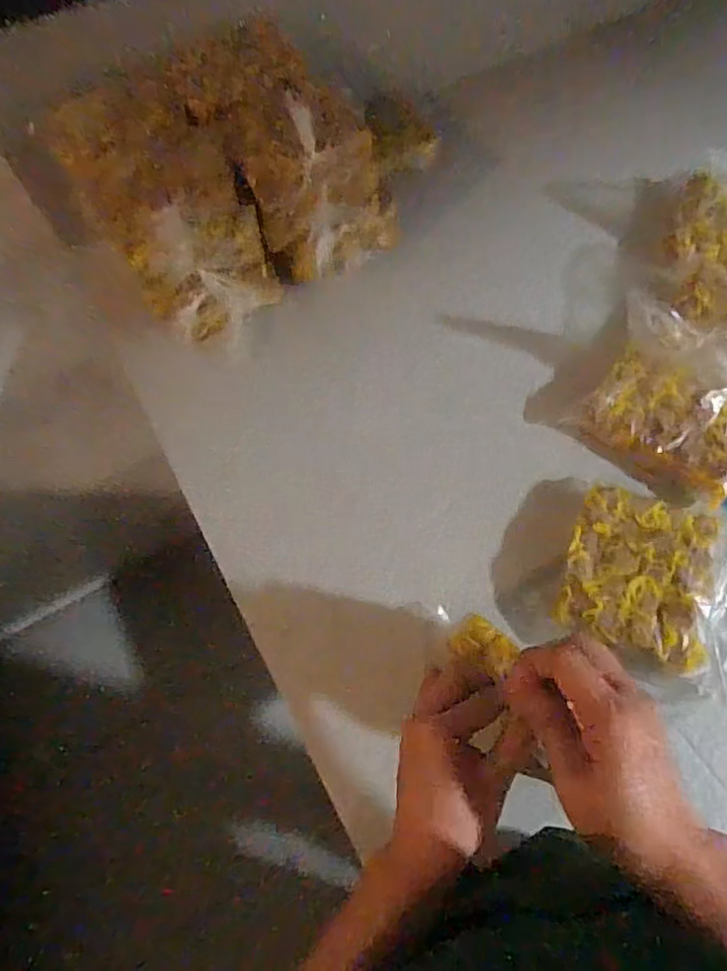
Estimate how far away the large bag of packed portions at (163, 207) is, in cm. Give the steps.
Opposite edges: (85, 91), (245, 322)
Actual size ≈ 31.0 cm
Size in the image = √((245 − 85)² + (322 − 91)²) = 281 px
Focal length ≈ 600 px
Distance = focal length × actual size / size in the image = 600 × 31.0 / 281 = 66.2 cm
